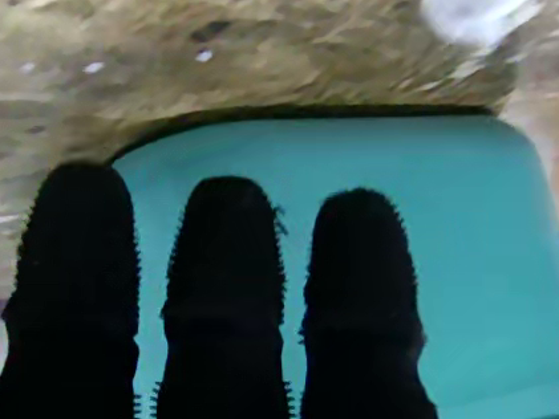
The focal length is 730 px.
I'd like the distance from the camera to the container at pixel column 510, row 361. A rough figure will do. 200 mm
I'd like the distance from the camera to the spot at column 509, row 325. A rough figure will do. 207 mm
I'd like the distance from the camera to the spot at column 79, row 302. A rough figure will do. 98 mm
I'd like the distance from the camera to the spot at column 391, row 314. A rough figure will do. 107 mm
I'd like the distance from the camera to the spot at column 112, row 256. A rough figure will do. 103 mm
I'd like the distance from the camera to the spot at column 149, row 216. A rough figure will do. 188 mm
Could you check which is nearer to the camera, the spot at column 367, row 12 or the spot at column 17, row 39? the spot at column 17, row 39
